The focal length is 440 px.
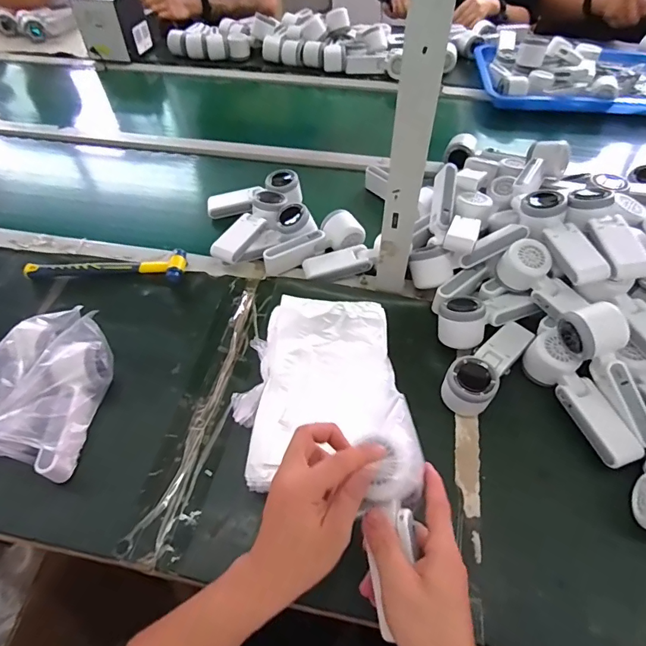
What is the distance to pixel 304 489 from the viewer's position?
0.334 m

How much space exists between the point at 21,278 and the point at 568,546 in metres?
0.822

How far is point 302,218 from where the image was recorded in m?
0.694

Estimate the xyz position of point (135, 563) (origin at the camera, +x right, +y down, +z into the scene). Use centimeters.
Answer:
(-18.8, 24.2, 44.4)

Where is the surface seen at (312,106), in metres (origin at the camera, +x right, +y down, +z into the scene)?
(-0.049, -1.019, 2.074)

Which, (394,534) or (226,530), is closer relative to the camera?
(394,534)

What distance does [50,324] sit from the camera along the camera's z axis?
0.565 metres

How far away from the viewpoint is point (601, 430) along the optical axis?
519 mm

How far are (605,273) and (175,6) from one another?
1.418 meters

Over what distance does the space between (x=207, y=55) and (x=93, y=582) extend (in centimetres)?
121.3

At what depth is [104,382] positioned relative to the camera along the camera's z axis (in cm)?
55.1

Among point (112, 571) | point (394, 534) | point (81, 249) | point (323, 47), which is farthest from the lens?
point (323, 47)

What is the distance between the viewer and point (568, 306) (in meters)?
0.563

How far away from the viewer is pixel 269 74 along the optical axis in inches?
46.00

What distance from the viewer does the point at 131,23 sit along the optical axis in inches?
45.22

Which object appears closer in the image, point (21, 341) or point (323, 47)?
point (21, 341)

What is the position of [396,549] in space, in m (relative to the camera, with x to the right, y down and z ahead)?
(0.056, 0.173, 0.336)

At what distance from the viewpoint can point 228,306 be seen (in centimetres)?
65.8

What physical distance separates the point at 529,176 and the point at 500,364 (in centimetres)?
34.4

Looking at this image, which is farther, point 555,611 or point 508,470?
point 508,470

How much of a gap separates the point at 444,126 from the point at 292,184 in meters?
0.538

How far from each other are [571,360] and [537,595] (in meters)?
0.259

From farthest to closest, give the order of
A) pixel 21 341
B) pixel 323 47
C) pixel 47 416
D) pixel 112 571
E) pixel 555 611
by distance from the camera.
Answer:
1. pixel 323 47
2. pixel 112 571
3. pixel 21 341
4. pixel 47 416
5. pixel 555 611
